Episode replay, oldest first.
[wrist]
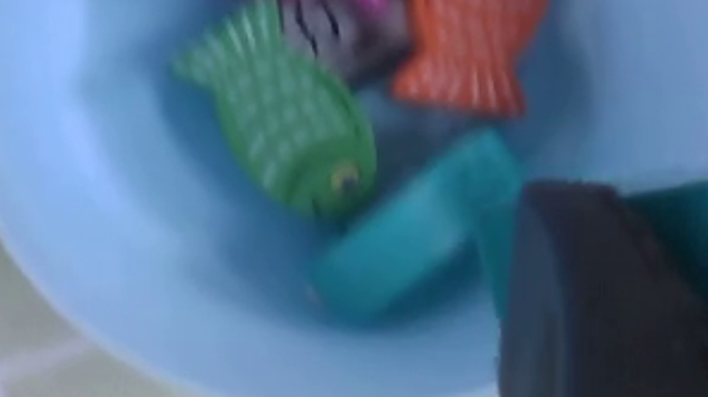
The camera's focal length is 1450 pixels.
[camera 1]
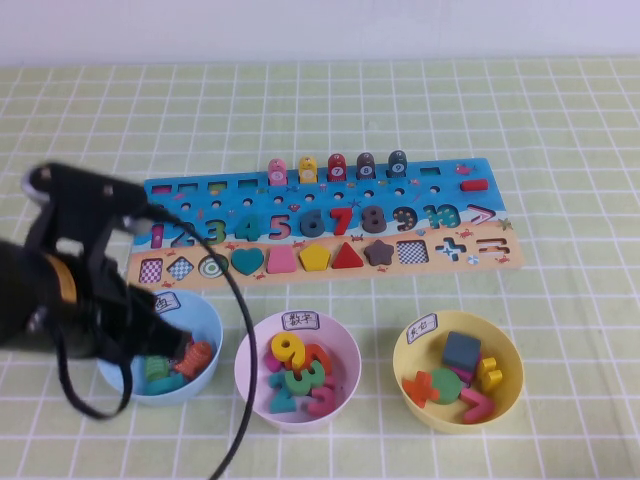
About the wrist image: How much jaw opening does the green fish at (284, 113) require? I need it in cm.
Approx. 2.2 centimetres

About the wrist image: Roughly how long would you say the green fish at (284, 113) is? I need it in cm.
Approx. 3.9 centimetres

